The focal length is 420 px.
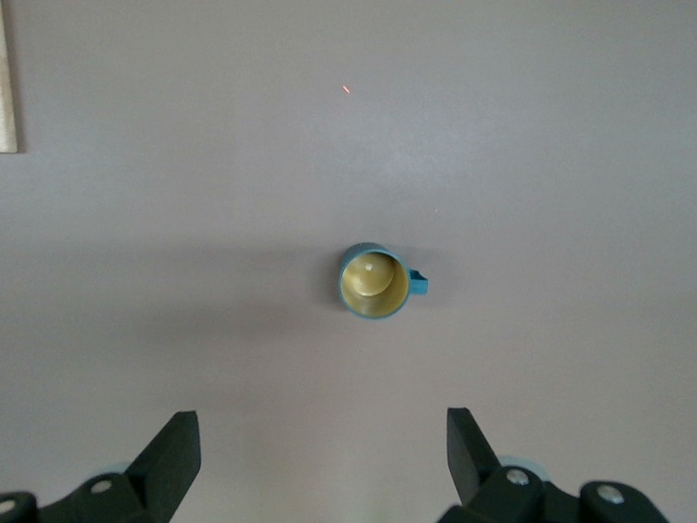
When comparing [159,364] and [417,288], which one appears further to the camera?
[159,364]

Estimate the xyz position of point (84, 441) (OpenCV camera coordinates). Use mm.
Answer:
(-383, 256, 599)

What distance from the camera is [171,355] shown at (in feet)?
1.908

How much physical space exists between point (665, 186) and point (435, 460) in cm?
49.8

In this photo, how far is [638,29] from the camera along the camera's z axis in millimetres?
529

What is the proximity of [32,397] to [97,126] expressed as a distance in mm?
386

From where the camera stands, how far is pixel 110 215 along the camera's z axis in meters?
0.548

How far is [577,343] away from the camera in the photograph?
59.5cm

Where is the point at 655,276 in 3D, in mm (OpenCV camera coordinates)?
(424, 18, 582)

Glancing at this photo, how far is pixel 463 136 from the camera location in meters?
0.545

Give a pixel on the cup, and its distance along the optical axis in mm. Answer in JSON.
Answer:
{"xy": [374, 283], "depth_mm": 571}

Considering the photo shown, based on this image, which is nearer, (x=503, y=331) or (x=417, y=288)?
(x=417, y=288)

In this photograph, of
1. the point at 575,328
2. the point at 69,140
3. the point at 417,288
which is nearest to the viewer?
the point at 417,288

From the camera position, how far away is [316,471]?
61.7cm

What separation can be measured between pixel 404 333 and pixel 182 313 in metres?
0.306

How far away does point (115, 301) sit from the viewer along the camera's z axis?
56.7 cm

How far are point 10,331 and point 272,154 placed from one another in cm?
43.3

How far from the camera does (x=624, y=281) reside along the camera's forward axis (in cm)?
58.2
